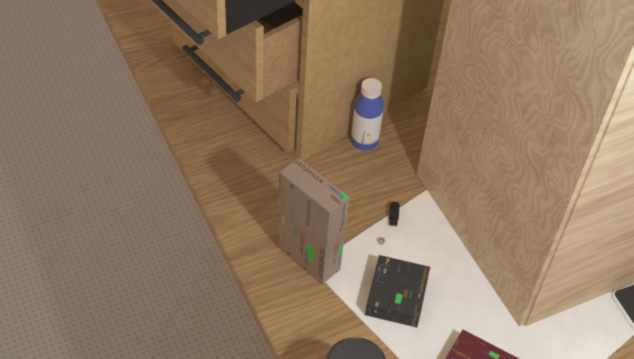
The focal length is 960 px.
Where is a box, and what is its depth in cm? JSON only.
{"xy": [398, 291], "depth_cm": 130.2}
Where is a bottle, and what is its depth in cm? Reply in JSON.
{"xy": [368, 116], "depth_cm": 144.4}
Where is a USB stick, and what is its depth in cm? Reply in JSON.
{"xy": [394, 213], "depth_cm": 141.3}
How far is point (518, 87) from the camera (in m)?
1.126
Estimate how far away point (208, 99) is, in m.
1.558
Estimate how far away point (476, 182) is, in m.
1.297
